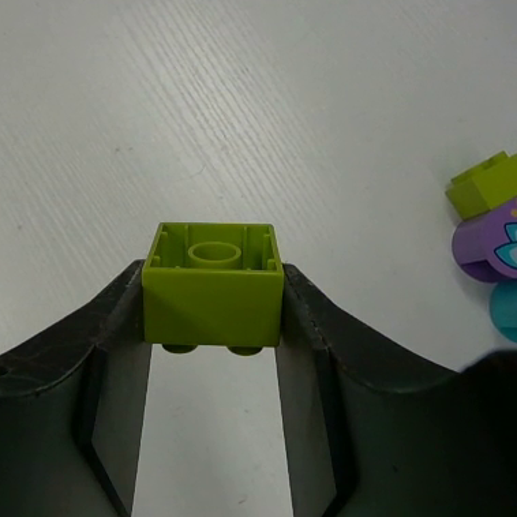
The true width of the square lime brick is 0.031 metres.
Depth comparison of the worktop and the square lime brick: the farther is the worktop.
